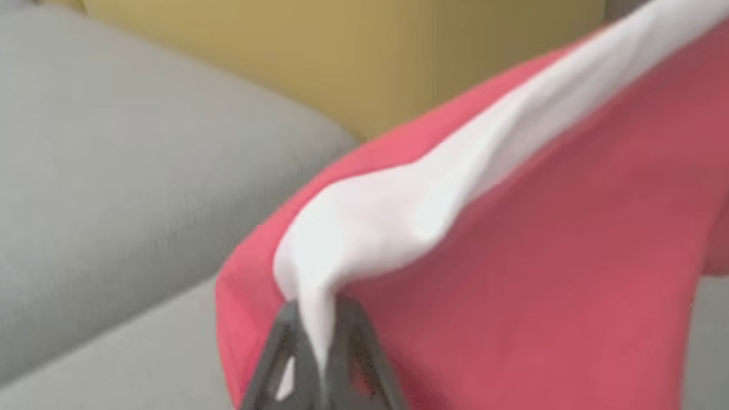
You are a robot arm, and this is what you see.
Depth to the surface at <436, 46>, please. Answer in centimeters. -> 66.2 centimeters
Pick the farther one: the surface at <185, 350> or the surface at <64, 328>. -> the surface at <64, 328>
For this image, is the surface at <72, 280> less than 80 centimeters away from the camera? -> yes
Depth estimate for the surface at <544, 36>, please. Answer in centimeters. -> 72.4 centimeters
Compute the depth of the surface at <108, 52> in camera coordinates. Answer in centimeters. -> 99.8 centimeters
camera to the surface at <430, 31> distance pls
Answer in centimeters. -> 65.4 centimeters
